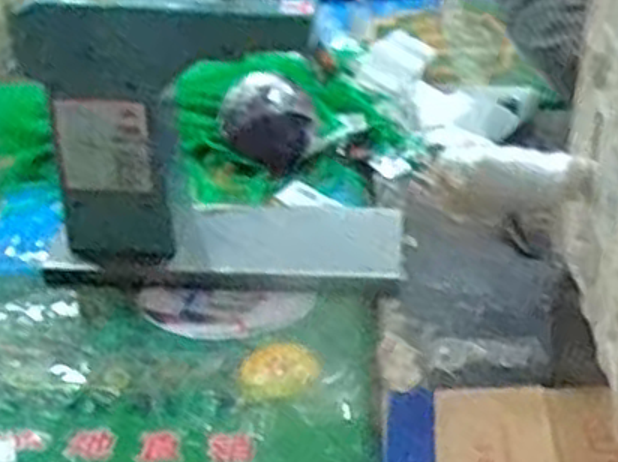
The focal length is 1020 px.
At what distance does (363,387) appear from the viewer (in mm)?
934

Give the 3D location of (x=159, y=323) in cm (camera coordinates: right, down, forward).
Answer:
(-15.0, 9.3, 101.4)

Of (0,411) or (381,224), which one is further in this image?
(381,224)

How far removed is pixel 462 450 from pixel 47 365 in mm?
401

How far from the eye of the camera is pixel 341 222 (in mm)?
1197

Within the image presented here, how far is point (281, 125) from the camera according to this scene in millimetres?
1308

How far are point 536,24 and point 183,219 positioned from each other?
1.683ft

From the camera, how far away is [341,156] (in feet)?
4.297

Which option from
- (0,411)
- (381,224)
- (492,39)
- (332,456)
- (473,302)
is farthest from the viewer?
(492,39)

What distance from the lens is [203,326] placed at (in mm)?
1016

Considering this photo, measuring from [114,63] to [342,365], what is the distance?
0.391 m

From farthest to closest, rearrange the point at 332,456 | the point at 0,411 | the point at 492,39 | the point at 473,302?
1. the point at 492,39
2. the point at 473,302
3. the point at 0,411
4. the point at 332,456

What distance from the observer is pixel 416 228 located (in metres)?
1.169

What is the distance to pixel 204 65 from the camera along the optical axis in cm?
133.1

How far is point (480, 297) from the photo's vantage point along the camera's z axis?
1052 millimetres

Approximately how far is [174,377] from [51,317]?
184 mm

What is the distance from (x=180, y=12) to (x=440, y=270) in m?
0.385

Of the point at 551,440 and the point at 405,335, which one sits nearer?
the point at 551,440

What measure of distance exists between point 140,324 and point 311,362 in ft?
0.590

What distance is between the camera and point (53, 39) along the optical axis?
1041 mm

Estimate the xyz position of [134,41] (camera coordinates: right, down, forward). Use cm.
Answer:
(-18.0, -19.6, 105.0)

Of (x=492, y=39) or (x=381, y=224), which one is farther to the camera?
(x=492, y=39)

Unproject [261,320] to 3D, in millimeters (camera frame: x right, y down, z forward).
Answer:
(-48, 90, 1022)
